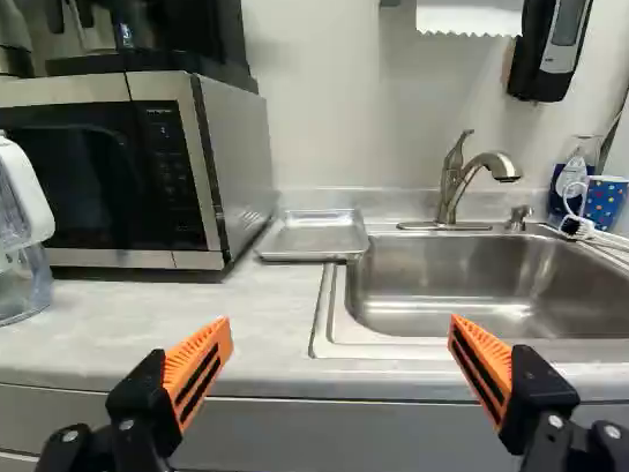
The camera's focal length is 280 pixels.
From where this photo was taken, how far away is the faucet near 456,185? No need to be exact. approximately 26 inches
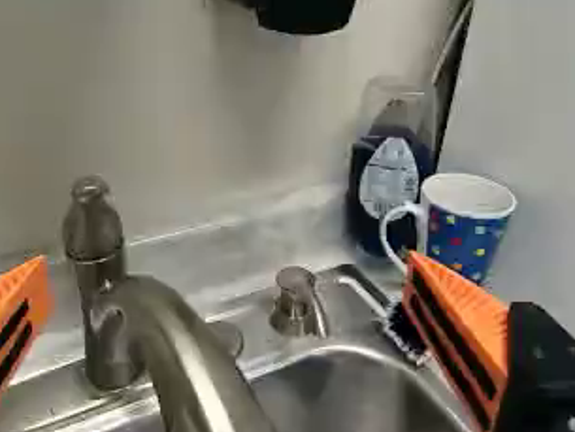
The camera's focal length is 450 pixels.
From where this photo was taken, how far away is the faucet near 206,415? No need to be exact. approximately 8 inches
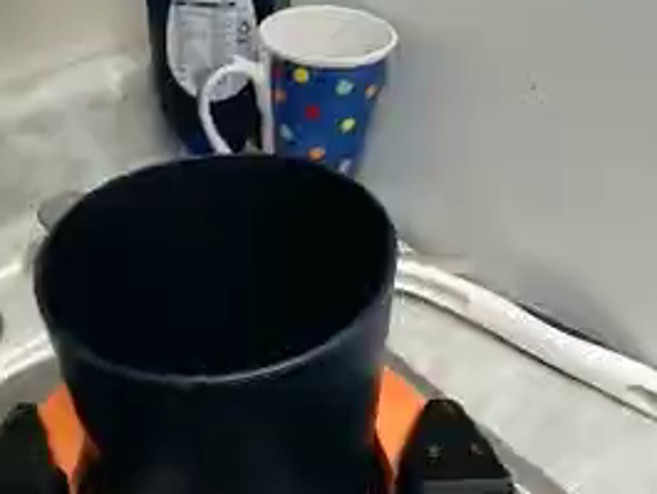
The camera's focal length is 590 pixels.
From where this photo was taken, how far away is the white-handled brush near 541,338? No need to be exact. approximately 15 inches
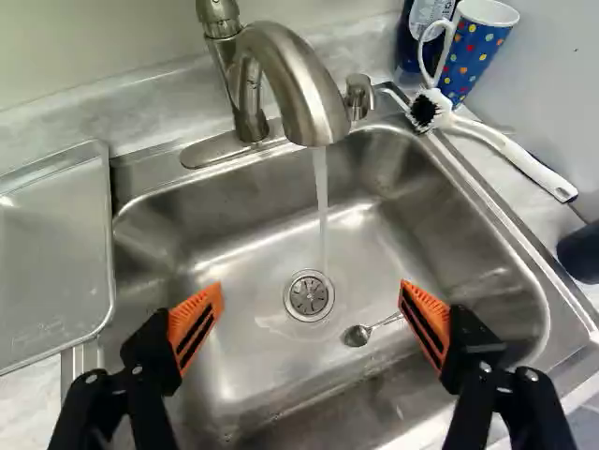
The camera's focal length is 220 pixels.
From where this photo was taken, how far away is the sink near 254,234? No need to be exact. approximately 20 inches
